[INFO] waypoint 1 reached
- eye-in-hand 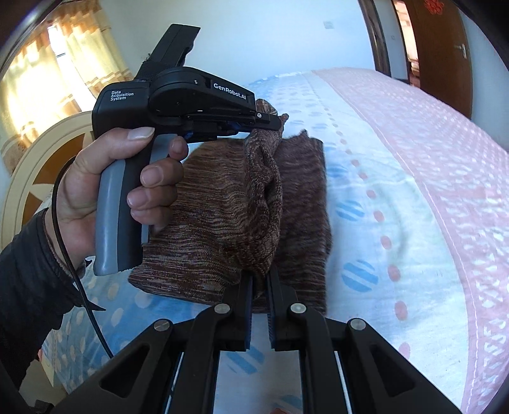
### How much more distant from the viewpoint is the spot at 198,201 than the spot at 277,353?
Around 90 mm.

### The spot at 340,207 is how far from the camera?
Around 187 mm.

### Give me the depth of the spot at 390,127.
Around 260 mm.

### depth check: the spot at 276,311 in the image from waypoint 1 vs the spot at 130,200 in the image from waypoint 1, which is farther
The spot at 130,200 in the image from waypoint 1.

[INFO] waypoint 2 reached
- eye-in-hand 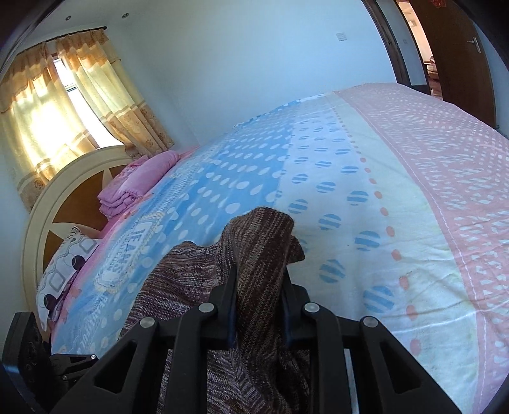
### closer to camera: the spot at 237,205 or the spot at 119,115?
The spot at 237,205.

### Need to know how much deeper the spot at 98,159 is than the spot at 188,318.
Around 968 mm.

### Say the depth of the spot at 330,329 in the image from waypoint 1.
Around 67 mm.

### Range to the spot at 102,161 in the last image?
Around 1067 mm.

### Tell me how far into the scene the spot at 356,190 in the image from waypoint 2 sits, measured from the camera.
Around 249 mm.

